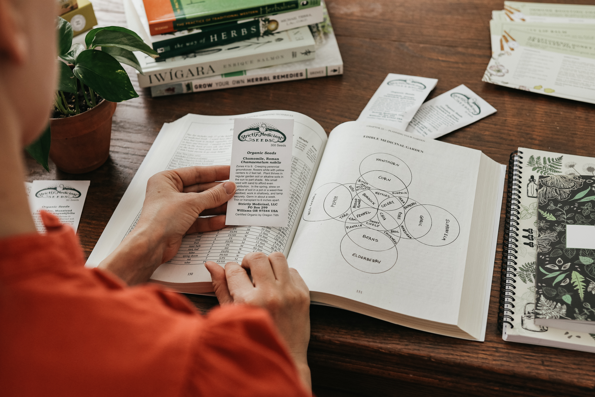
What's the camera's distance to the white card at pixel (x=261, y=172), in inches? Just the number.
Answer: 23.3
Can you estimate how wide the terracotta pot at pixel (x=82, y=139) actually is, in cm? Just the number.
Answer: 9.1
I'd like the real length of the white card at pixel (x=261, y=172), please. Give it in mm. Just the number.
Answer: 111
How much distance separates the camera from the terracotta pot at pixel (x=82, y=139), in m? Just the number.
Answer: 0.607
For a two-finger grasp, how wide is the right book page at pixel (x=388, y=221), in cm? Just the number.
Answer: 18.4
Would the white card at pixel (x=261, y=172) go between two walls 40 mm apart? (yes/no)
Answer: No.
